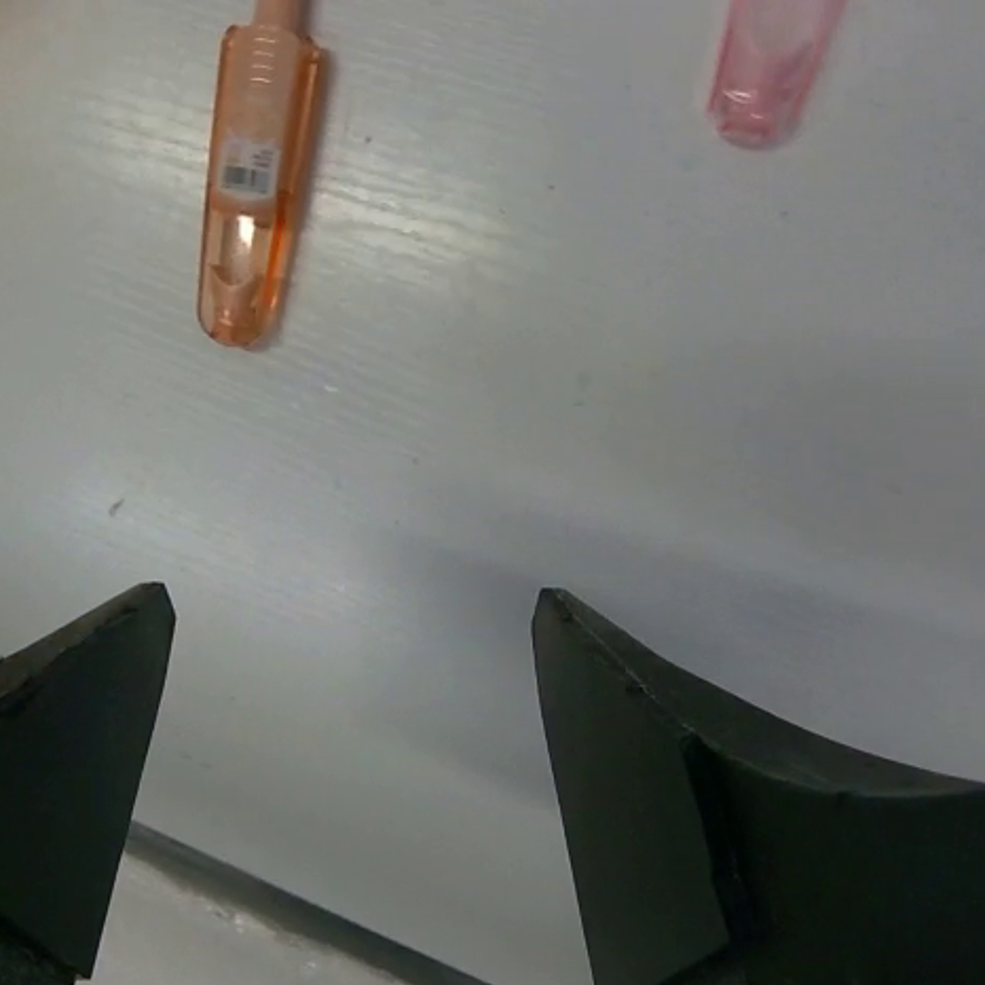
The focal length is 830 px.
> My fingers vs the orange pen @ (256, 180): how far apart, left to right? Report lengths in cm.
left 2.8
